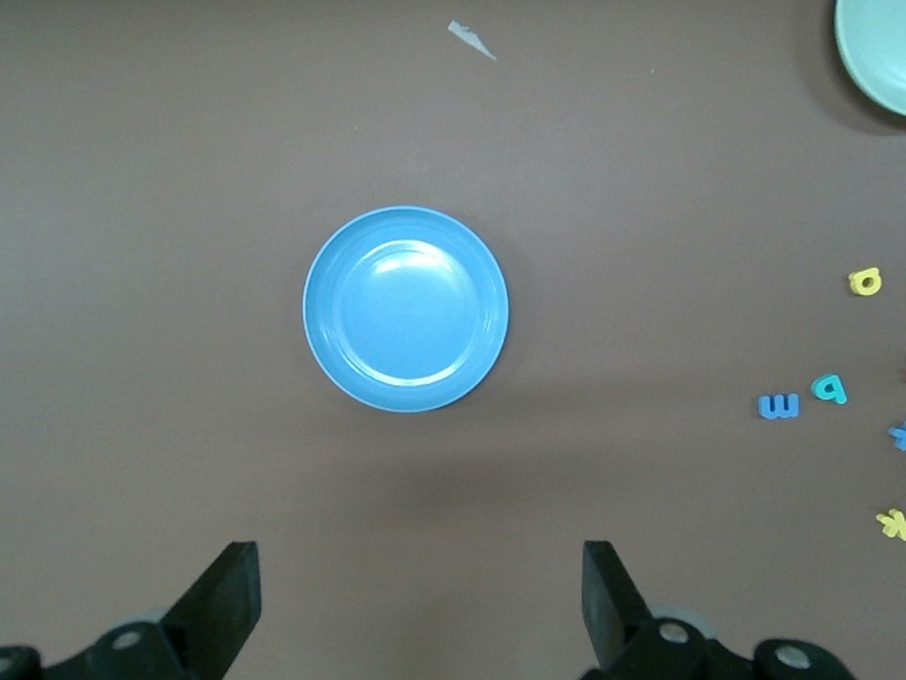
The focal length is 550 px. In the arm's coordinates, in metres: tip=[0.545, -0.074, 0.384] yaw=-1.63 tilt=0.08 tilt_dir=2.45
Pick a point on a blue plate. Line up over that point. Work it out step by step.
Blue plate: pixel (404, 301)
Where the gripper would land: (465, 350)
Offset right in the picture ≈ -0.060 m
Offset up in the picture ≈ 0.049 m
Picture right, in the arm's axes = (cos(yaw), sin(yaw)) = (cos(-1.63), sin(-1.63)) = (-0.059, -0.998)
Picture up, in the arm's axes = (-sin(yaw), cos(yaw)) = (0.998, -0.059)
Move = offset right · picture right + offset up · picture up = -0.060 · (-0.059, -0.998) + 0.049 · (0.998, -0.059) = (0.052, 0.057) m
New position = tip + move = (0.545, -0.074) + (0.052, 0.057) = (0.597, -0.017) m
Distance to move = √(0.052² + 0.057²) = 0.077 m
Lined up before moving (within 0.02 m)? 0.077 ≥ 0.02, so no
